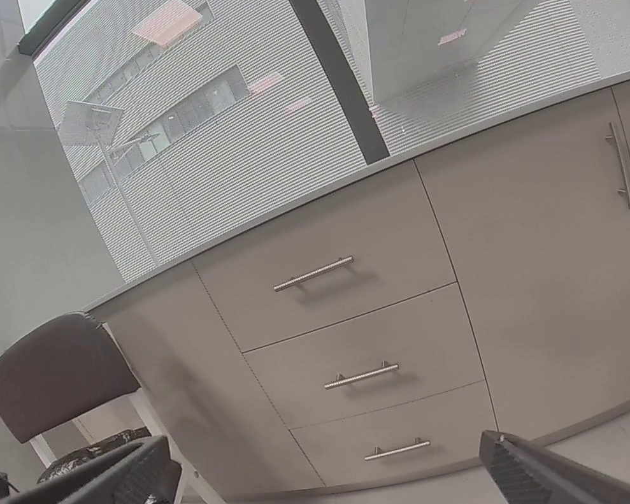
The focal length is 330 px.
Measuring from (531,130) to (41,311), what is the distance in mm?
1446

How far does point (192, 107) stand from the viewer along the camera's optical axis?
3.352ft

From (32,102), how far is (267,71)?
3.727ft

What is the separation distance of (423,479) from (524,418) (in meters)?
0.346

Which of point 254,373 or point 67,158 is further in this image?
point 67,158

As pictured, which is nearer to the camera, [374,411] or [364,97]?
[374,411]

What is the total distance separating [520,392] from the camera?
22.30 inches

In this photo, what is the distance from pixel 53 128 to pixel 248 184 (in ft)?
3.427

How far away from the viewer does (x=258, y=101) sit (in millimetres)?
970

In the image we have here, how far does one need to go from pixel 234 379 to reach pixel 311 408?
18.1cm

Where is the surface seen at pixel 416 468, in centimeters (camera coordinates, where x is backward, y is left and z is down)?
(-67.1, -24.4, 51.2)

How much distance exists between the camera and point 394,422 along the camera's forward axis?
0.641m

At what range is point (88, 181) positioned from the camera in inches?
47.58

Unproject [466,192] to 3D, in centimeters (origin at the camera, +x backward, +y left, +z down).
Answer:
(-49.4, -24.0, -9.6)

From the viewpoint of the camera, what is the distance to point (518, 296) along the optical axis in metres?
0.520

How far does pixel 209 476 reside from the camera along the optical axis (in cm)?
81.9

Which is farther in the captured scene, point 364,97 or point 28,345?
point 364,97

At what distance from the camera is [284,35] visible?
0.891 meters

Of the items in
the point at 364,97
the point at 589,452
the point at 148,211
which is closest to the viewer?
the point at 589,452

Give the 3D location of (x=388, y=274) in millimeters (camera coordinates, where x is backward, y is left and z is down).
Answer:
(-556, -126, 39)

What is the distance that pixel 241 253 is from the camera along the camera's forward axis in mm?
597

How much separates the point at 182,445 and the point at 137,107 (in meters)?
1.132

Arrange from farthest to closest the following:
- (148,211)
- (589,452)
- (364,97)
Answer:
1. (148,211)
2. (364,97)
3. (589,452)
